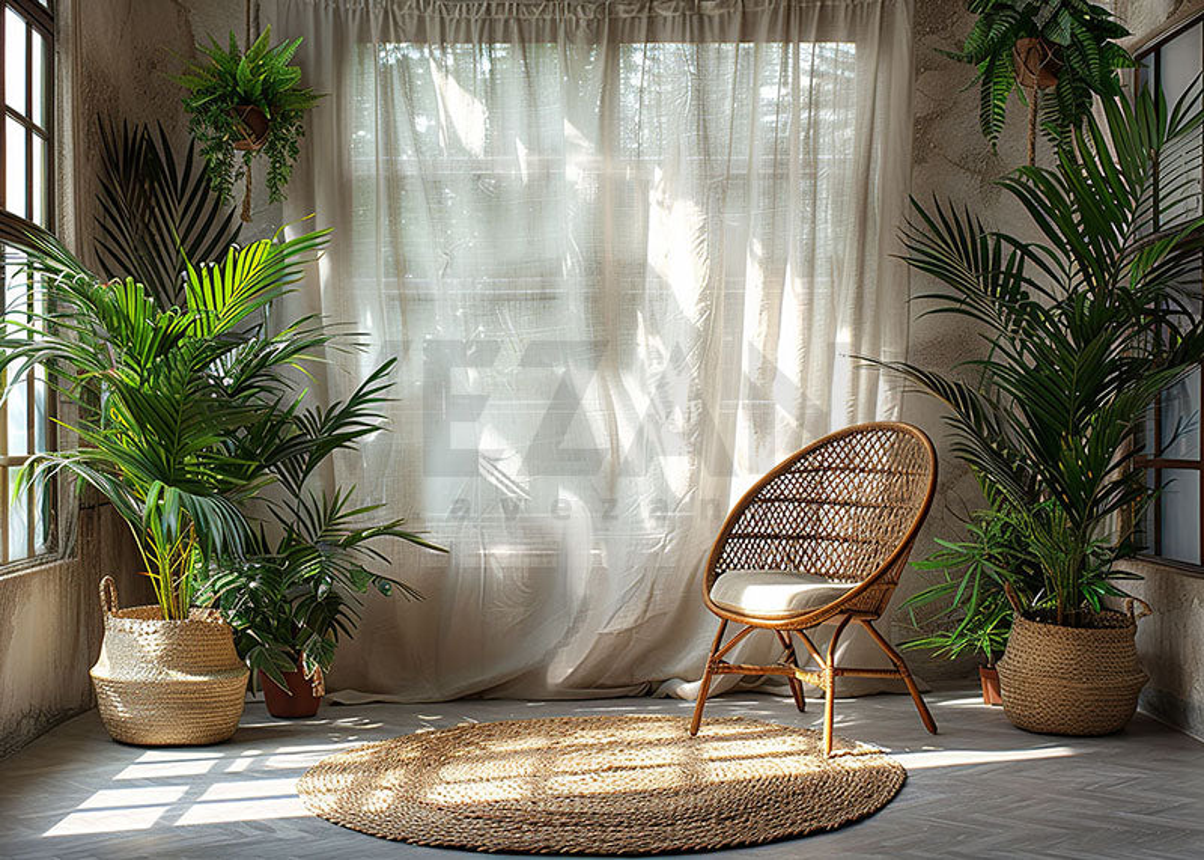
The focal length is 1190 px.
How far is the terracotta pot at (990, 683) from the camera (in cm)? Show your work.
Edges: (987, 666), (994, 706)
Real size ≈ 13.8 cm
Size in pixels = √((994 − 987)² + (706 − 666)²) = 41 px
Distance = focal length × real size / size in pixels = 1190 × 13.8 / 41 = 400.5 cm
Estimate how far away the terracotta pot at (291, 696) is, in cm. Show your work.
Edges: (261, 690), (324, 690)
Real size ≈ 20.5 cm
Size in pixels = 324 − 261 = 63 px
Distance = focal length × real size / size in pixels = 1190 × 20.5 / 63 = 387.2 cm
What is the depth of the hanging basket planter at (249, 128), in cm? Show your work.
Edges: (251, 105), (251, 152)
Real size ≈ 15.4 cm
Size in pixels = 152 − 105 = 47 px
Distance = focal length × real size / size in pixels = 1190 × 15.4 / 47 = 389.9 cm
